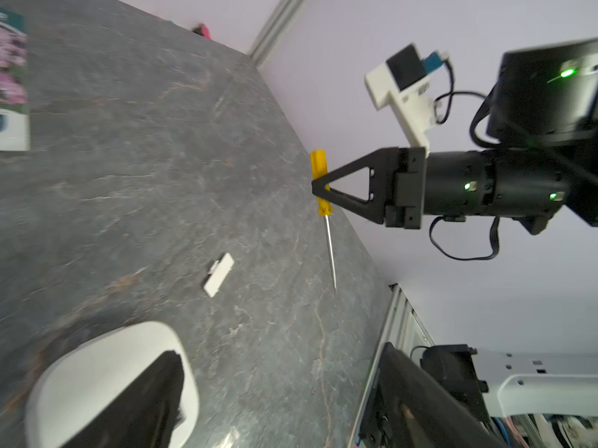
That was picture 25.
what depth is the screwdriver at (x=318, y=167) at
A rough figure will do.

25 cm

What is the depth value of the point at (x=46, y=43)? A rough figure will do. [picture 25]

26 cm

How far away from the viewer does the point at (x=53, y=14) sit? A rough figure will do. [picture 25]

28 cm

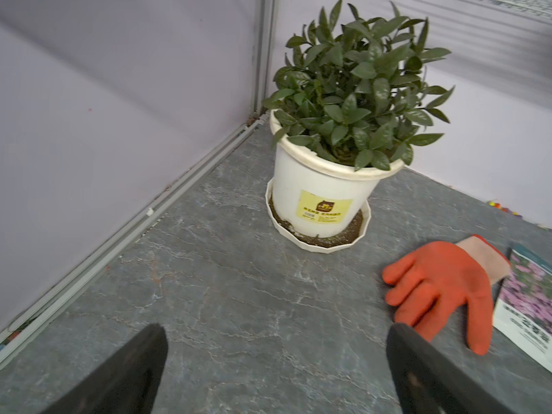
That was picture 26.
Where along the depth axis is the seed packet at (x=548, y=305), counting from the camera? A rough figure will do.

33 cm

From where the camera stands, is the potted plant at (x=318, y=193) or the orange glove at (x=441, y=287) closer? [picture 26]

the potted plant

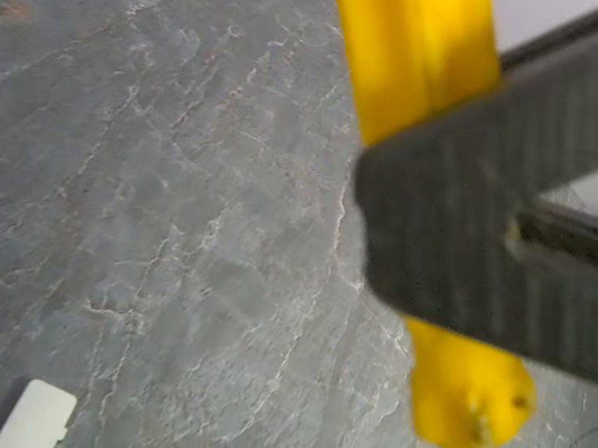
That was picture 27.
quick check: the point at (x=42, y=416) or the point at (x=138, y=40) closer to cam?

the point at (x=42, y=416)

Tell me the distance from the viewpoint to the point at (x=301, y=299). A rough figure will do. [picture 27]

29 cm

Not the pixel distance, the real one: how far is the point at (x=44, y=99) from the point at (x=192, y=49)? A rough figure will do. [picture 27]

8 cm

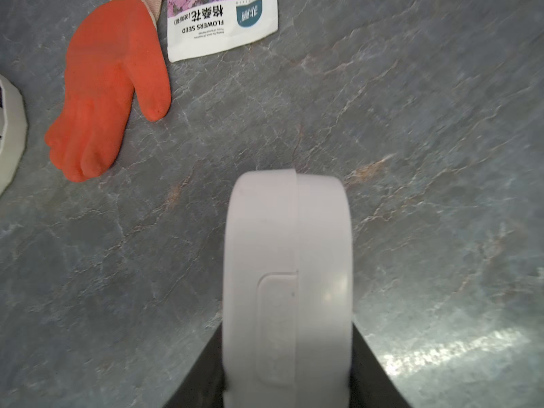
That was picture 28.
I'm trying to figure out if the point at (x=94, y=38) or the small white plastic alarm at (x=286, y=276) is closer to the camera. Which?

the small white plastic alarm at (x=286, y=276)

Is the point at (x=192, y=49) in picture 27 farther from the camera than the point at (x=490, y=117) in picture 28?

yes

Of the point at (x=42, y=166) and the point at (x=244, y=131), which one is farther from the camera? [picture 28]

the point at (x=42, y=166)

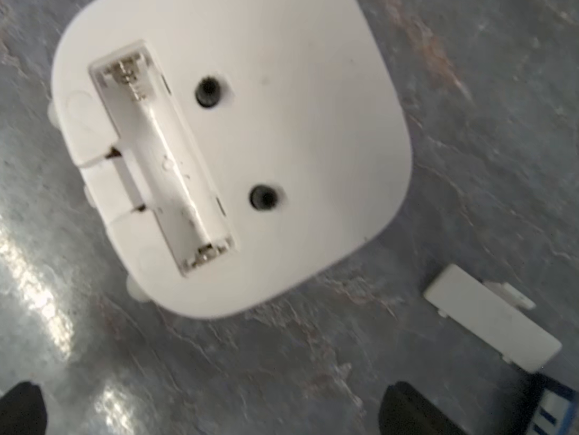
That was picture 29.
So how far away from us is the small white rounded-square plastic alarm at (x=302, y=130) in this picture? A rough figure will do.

10 cm

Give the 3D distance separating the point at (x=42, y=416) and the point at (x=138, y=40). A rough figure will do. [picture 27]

18 cm

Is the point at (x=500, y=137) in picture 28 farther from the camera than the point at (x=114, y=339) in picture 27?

no

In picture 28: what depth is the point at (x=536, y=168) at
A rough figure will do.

14 cm

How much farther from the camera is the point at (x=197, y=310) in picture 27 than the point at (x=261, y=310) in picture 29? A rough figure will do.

13 cm

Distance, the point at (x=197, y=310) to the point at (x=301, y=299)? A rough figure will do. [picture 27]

5 cm

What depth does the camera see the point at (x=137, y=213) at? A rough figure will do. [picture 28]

22 cm

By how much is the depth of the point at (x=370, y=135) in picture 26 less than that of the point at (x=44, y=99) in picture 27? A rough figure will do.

4 cm

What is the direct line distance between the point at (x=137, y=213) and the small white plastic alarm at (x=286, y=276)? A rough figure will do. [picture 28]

20 cm

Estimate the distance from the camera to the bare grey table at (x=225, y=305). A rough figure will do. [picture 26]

27 cm

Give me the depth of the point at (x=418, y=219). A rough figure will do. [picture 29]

16 cm

